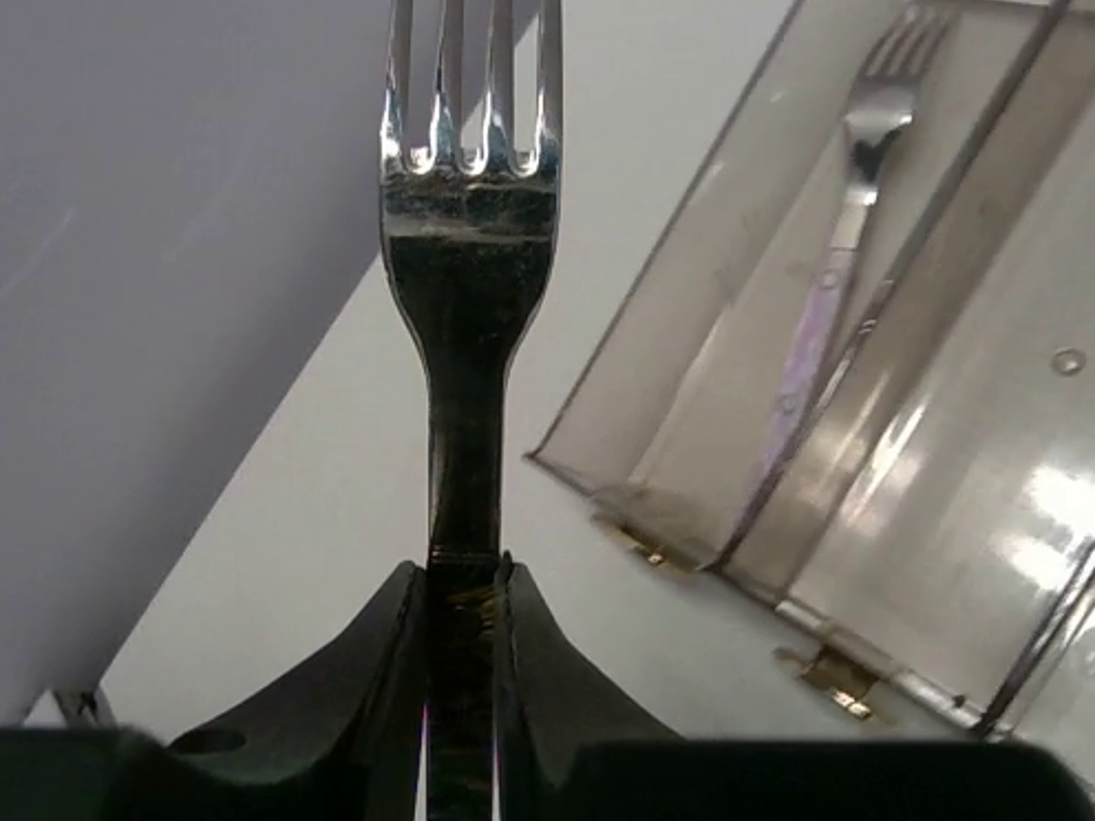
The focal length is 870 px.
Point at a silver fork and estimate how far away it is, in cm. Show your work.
Location: (881, 109)
Endpoints: (759, 453), (921, 2)
Size in the image = sqrt((921 - 759)^2 + (453 - 2)^2) = 479 px
Real size: about 18.1 cm
Distance = focal length * real size / size in the image = 870 * 18.1 / 479 = 32.9 cm
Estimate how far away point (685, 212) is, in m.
0.293
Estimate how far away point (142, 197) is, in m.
0.413
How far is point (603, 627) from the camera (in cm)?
34.0
